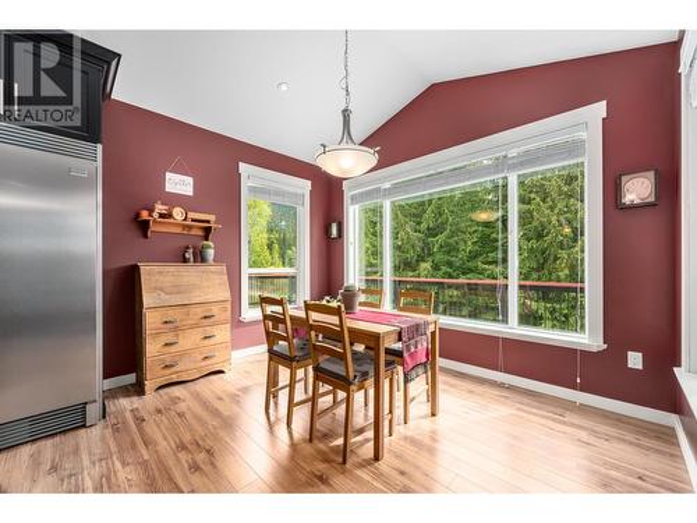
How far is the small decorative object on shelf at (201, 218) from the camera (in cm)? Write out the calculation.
Endpoints: (186, 216), (216, 219)
Actual size: about 32.8 cm
Size in pixels = sqrt((216 - 186)^2 + (219 - 216)^2) = 30 px
Focal length: about 310 px
Distance = focal length * actual size / size in pixels = 310 * 32.8 / 30 = 338.9 cm
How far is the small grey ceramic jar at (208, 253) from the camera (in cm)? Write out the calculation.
Endpoints: (207, 240), (207, 263)
Actual size: about 24.5 cm
Size in pixels = 263 - 240 = 23 px
Distance = focal length * actual size / size in pixels = 310 * 24.5 / 23 = 330.2 cm
